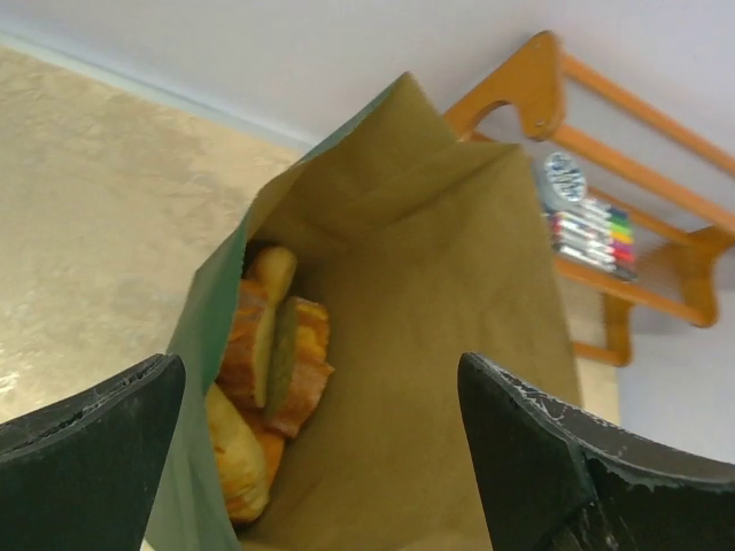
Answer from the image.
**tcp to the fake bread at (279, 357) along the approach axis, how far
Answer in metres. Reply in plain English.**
To be level with the fake bread at (279, 357), the gripper must still advance 0.131m.

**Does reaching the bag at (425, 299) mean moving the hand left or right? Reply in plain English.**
Relative to my fingers, the bag at (425, 299) is on my right.

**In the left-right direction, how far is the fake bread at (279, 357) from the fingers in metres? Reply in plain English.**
The off-center distance of the fake bread at (279, 357) from the gripper centerline is 0.042m to the left.

